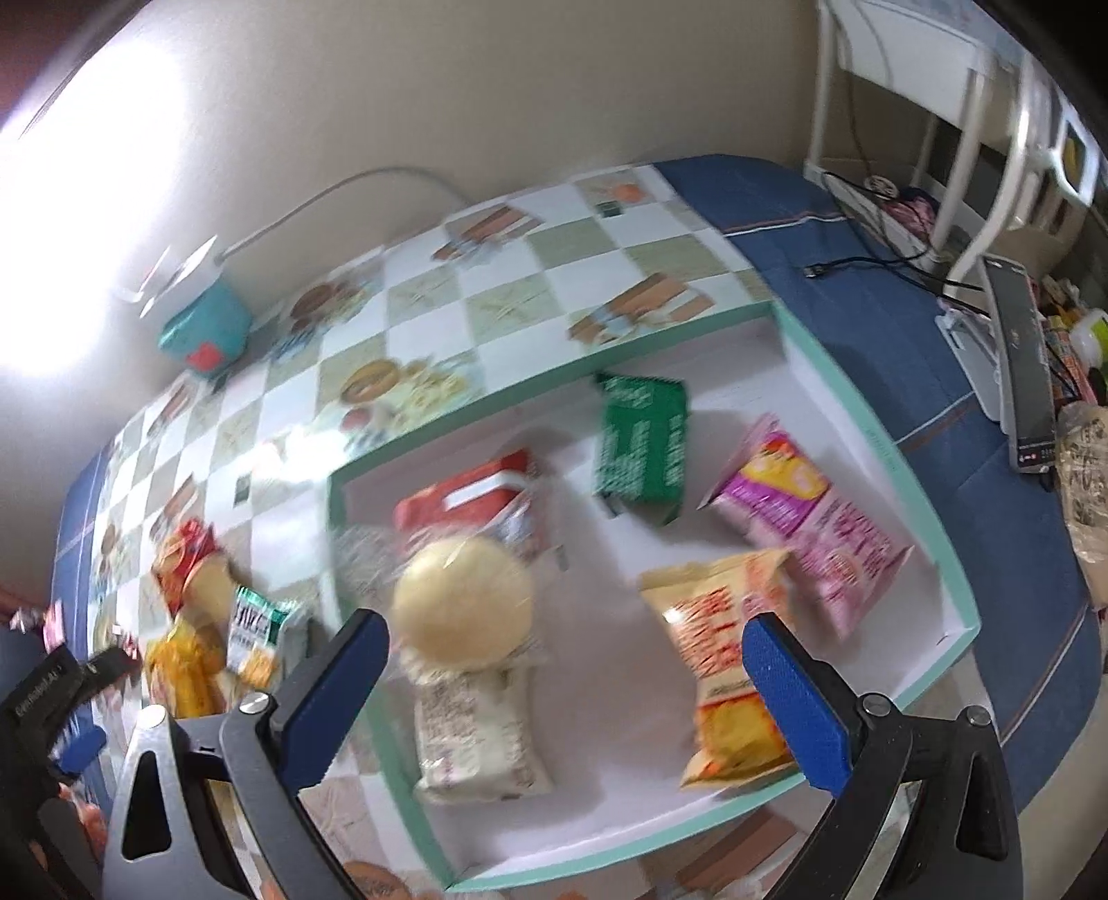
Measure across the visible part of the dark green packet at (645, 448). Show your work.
Real span ≈ 4.0 cm
Opposite edges: (600, 448), (684, 448)
Apparent span = 684 - 600 = 84 px
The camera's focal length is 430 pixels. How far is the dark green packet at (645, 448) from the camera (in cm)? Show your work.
Depth = focal length × real span / apparent span = 430 × 4.0 / 84 = 20.5 cm
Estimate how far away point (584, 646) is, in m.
0.190
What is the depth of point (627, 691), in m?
0.178
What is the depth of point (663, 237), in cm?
30.3
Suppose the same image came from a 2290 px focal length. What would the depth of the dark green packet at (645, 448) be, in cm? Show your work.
Depth = focal length × real span / apparent span = 2290 × 4.0 / 84 = 109.0 cm
